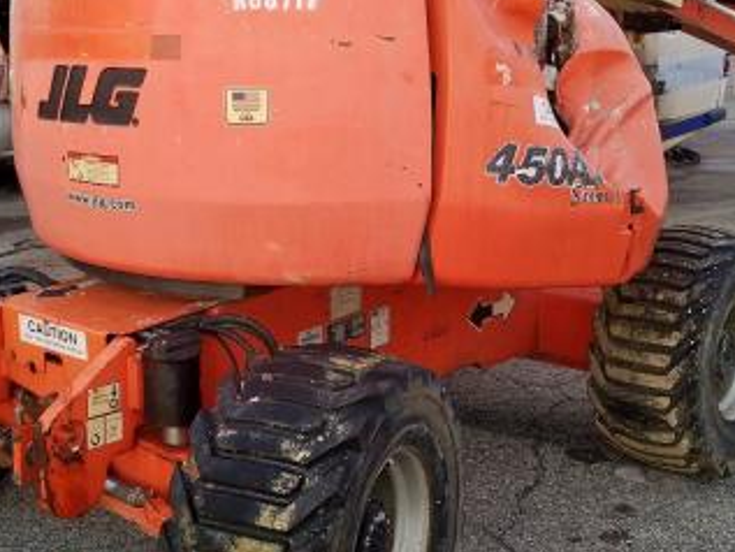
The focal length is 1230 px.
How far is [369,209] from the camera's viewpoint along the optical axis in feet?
10.2

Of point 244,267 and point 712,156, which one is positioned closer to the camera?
point 244,267

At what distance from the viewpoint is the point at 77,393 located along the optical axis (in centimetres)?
310

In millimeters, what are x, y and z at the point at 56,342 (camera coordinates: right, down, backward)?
(-867, 184, -3422)

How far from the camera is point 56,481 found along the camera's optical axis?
311 cm

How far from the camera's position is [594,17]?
3.67m

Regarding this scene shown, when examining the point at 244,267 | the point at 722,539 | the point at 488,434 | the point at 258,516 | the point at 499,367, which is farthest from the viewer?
the point at 499,367

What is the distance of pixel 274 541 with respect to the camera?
260 cm

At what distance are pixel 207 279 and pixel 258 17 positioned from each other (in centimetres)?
71

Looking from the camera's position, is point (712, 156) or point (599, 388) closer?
point (599, 388)

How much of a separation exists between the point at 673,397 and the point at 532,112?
132 centimetres

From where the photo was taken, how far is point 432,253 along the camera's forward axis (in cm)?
322

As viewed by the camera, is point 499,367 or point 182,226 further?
point 499,367

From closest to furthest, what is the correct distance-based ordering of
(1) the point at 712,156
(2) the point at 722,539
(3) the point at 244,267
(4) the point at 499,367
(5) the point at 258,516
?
(5) the point at 258,516 → (3) the point at 244,267 → (2) the point at 722,539 → (4) the point at 499,367 → (1) the point at 712,156

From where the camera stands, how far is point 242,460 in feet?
8.82

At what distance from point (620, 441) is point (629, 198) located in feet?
3.48

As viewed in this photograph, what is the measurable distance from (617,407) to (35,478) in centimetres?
204

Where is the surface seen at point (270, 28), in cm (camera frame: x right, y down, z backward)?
(-24, -61, -301)

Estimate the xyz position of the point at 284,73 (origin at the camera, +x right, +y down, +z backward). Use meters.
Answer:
(-0.21, -0.50, -3.02)

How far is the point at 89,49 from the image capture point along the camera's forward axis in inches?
128

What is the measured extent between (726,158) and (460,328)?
31.9ft

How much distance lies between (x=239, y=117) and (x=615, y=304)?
5.77 ft

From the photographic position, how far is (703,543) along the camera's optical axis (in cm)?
396
